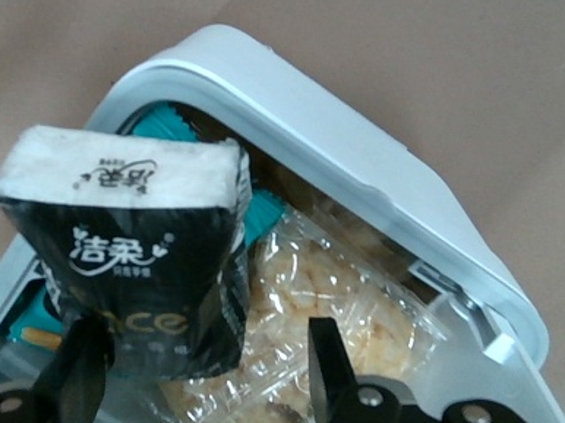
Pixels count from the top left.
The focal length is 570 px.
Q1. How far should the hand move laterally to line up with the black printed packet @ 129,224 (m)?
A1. Just about 0.013 meters to the left.

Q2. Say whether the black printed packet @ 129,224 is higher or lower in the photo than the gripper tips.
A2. The black printed packet @ 129,224 is higher in the photo.

